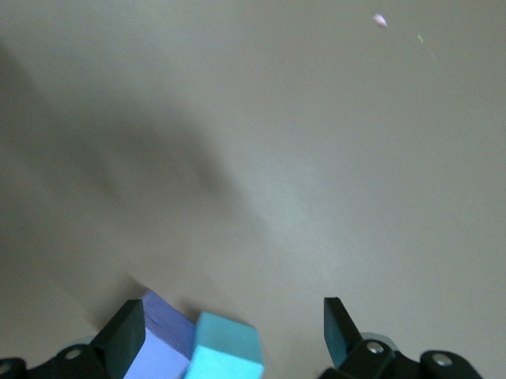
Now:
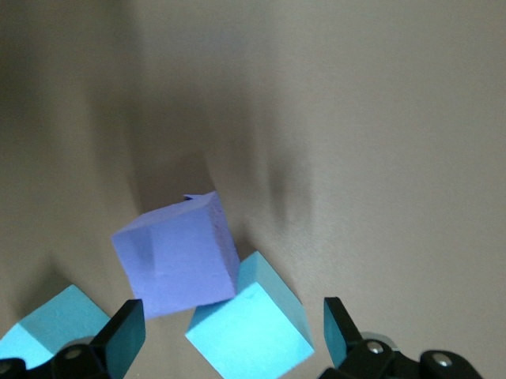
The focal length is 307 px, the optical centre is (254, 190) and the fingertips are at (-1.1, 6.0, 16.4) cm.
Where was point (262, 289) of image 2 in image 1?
[206, 347]
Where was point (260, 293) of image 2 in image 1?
[205, 351]
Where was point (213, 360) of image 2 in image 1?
out of view
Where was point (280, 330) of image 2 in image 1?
[233, 368]
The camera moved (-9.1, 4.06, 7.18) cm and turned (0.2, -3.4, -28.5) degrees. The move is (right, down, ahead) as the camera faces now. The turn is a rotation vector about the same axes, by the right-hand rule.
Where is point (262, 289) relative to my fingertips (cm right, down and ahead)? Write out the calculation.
Match in image 1: (206, 347)
Lens distortion: small
With the camera's turn undone = (206, 347) rotated by (-0.2, 3.4, 28.5) degrees = (155, 309)
Parallax in x = 155 - 262 = -107 px
Pixels from centre = 155 - 254 = -99 px
Depth = (focal length * move right - pixels from centre * move ahead) / parallax = (307 * (-9.1) - (-99) * 7.18) / (-107) = (-2793.7 - (-710.82)) / (-107) = -2082.88 / (-107) = 19.5 cm
Right of the camera = (x - centre x) * depth / focal length = (262 - 254) * 19.5 / 307 = 0.5 cm
Down from the camera = (y - centre y) * depth / focal length = (289 - 190) * 19.5 / 307 = 6.3 cm
Offset = (right, down, depth) - fingertips = (0.5, 6.3, 19.5) - (-1.1, 6.0, 16.4) = (1.6, 0.3, 3.1) cm
Between the fingers? no
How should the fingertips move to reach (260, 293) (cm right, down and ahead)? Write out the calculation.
Match in image 1: (205, 351)
Lens distortion: small
With the camera's turn undone = (205, 351) rotated by (-0.2, 3.4, 28.5) degrees = (153, 312)
Parallax in x = 153 - 260 = -107 px
Pixels from centre = 153 - 254 = -101 px
Depth = (focal length * move right - pixels from centre * move ahead) / parallax = (307 * (-9.1) - (-101) * 7.18) / (-107) = (-2793.7 - (-725.18)) / (-107) = -2068.52 / (-107) = 19.3 cm
Right of the camera = (x - centre x) * depth / focal length = (260 - 254) * 19.3 / 307 = 0.4 cm
Down from the camera = (y - centre y) * depth / focal length = (293 - 190) * 19.3 / 307 = 6.5 cm
Offset = (right, down, depth) - fingertips = (0.4, 6.5, 19.3) - (-1.1, 6.0, 16.4) = (1.5, 0.5, 2.9) cm
Between the fingers? no
